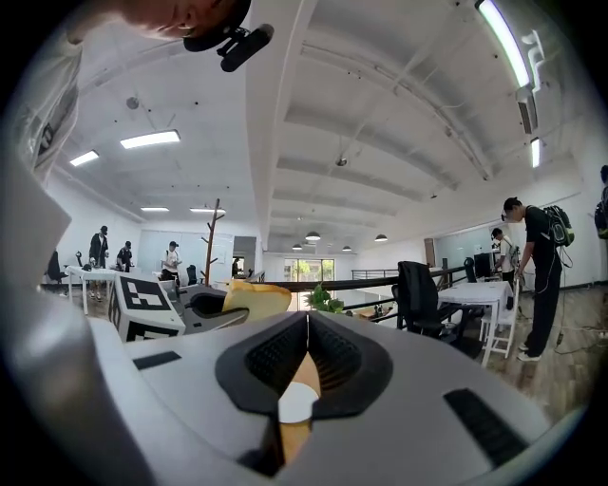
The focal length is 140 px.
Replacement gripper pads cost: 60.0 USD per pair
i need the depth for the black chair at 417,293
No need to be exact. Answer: 1.0 meters.
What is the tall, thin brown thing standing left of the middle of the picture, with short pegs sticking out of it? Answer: a wooden coat stand
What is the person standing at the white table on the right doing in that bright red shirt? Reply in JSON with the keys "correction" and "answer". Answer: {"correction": "the shirt is black, not red", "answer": "standing and looking down towards the table"}
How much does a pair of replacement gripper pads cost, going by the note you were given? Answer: A pair of replacement gripper pads costs 60.0 USD.
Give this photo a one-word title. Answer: Workspace
